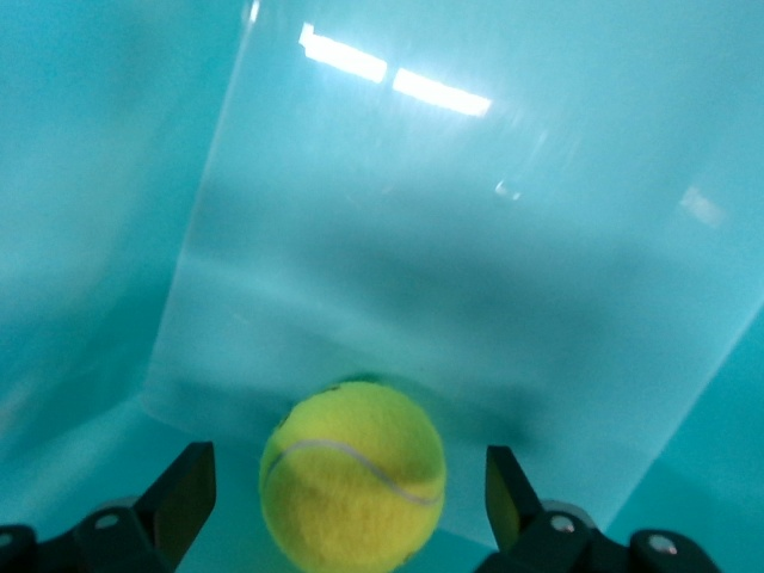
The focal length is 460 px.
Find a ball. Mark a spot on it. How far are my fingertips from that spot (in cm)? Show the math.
Where the fingertips would meet: pixel (354, 456), depth ≈ 16.4 cm
Ball: pixel (353, 462), depth ≈ 15.2 cm
Forward = object depth - fingertip depth = 15.2 - 16.4 = -1.2 cm
Right of the fingertips ≈ 0.1 cm
Down from the fingertips ≈ -0.2 cm
Distance = √(forward² + right² + down²) = √((-1.2)² + 0.1² + (-0.2)²) = 1.2 cm
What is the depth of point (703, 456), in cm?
17.6
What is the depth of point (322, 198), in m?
0.176
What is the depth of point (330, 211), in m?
0.177
